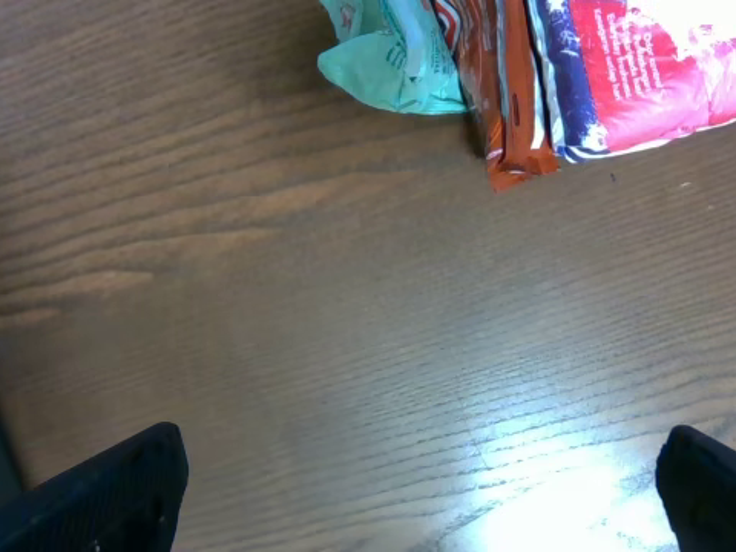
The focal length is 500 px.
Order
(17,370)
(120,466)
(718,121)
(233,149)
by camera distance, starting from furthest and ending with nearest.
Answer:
(17,370) > (233,149) > (718,121) > (120,466)

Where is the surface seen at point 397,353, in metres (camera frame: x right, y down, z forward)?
(0.017, 0.042, 0.273)

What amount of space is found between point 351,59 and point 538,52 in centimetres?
8.4

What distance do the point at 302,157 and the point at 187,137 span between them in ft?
0.214

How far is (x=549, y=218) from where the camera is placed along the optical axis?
257 millimetres

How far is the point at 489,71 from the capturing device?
0.748 feet

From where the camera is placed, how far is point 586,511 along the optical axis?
26.3cm

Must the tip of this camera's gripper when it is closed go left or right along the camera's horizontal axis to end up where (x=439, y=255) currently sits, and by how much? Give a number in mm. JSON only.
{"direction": "right", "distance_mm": 30}

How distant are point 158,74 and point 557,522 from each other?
0.331 m

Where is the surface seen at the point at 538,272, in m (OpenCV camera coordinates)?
(0.092, -0.002, 0.259)

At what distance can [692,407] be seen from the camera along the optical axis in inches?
9.89

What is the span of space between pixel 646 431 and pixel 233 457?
0.230 metres

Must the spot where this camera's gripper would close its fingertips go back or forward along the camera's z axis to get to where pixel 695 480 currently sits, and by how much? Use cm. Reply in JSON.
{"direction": "back", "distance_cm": 1.7}

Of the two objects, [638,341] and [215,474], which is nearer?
[638,341]

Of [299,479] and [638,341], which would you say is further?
[299,479]

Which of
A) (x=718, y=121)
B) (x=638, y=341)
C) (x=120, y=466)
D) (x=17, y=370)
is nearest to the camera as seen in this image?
(x=120, y=466)

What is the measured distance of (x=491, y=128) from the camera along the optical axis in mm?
227

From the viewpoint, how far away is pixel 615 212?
0.824 ft

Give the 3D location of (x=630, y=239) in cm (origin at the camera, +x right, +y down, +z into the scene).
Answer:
(13.9, -1.9, 25.1)

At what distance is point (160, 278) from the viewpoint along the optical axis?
29.0 centimetres

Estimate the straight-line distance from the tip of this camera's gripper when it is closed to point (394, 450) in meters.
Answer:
0.193

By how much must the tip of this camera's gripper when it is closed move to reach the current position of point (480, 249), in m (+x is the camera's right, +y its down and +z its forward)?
(0.052, -0.048, 0.168)

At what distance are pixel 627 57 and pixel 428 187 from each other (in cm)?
11.1

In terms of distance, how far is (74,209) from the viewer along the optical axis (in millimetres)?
295

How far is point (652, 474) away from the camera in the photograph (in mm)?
257

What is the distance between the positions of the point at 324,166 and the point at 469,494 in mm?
198

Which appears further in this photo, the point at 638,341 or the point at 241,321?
the point at 241,321
